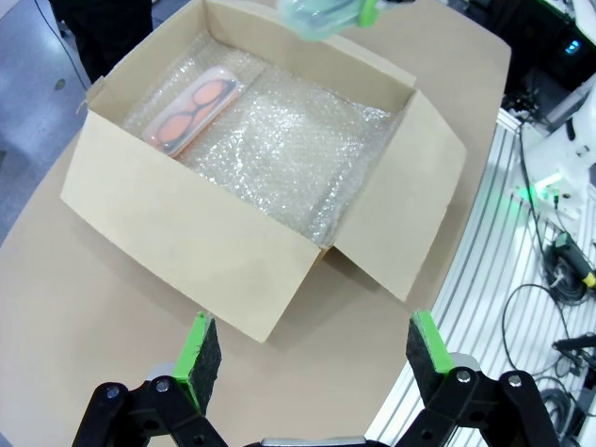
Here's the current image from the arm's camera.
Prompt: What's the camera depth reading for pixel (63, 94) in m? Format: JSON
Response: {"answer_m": 1.50}

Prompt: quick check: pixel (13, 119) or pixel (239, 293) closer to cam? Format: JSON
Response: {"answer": "pixel (239, 293)"}

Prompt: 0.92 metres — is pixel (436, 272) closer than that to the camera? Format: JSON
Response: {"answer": true}

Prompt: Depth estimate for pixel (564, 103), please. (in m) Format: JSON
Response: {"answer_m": 1.36}

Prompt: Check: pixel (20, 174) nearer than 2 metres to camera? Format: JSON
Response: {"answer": true}

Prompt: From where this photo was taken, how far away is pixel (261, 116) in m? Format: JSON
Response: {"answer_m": 0.48}

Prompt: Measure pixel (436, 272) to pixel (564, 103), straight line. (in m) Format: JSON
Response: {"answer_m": 1.71}

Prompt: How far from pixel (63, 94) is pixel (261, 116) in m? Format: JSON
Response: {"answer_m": 1.72}

